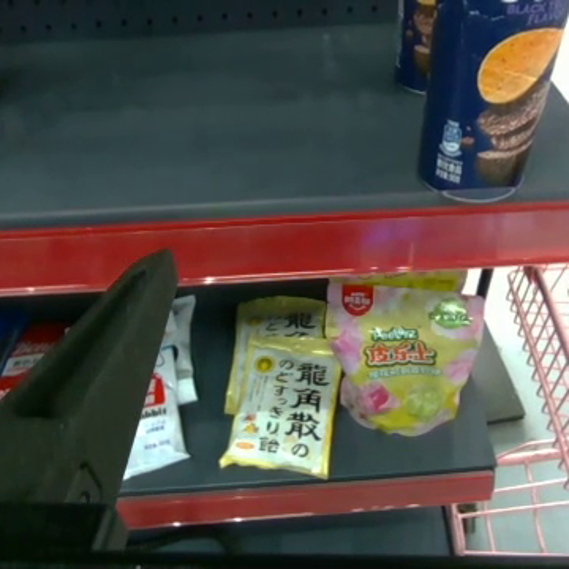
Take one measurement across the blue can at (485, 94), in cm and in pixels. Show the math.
Physical size ≈ 6.2 cm
Edges: (429, 85), (545, 104)
Apparent size = √((545 - 429)² + (104 - 85)²) = 118 px
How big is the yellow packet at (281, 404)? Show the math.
Physical size ≈ 17.5 cm
Edges: (274, 468), (290, 338)
Apparent size = √((290 - 274)² + (468 - 338)²) = 131 px
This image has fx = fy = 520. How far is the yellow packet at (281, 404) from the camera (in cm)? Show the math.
Depth = focal length · physical size / apparent size = 520 · 17.5 / 131 = 69.5 cm
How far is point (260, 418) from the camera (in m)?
0.656
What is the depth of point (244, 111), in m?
0.403
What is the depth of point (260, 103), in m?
0.411
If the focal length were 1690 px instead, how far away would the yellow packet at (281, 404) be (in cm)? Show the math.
Depth = focal length · physical size / apparent size = 1690 · 17.5 / 131 = 225.8 cm
